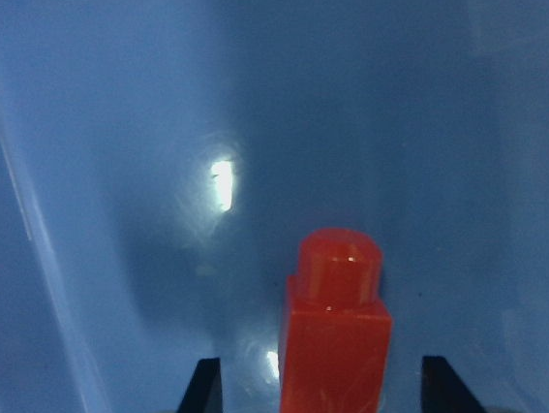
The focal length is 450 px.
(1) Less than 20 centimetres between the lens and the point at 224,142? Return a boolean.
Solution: true
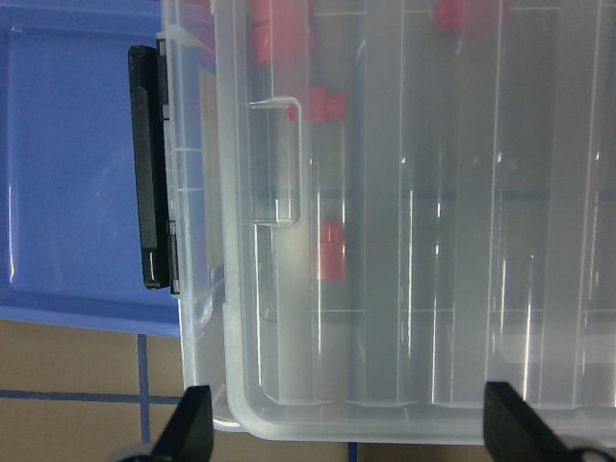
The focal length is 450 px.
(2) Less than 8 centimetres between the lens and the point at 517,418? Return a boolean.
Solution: false
